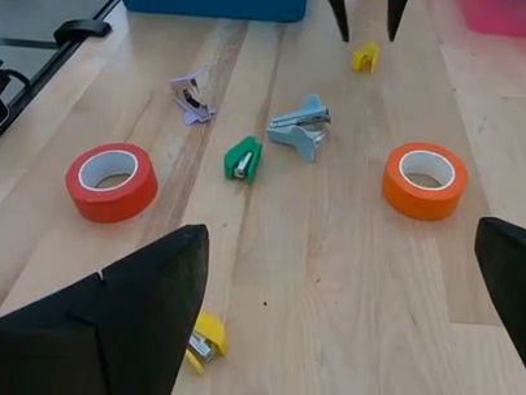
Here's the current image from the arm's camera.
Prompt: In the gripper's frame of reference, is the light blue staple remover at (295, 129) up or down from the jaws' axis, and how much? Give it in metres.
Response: 0.041 down

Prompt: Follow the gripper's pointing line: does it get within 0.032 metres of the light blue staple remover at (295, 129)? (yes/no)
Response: no

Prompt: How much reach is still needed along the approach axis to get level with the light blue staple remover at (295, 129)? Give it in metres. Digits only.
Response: 0.242

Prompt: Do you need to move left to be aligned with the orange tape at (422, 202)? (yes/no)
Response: no

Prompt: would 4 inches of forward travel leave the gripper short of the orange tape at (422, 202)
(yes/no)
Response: yes

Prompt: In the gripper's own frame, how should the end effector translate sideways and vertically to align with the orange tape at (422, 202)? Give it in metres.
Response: 0.077 right and 0.078 down

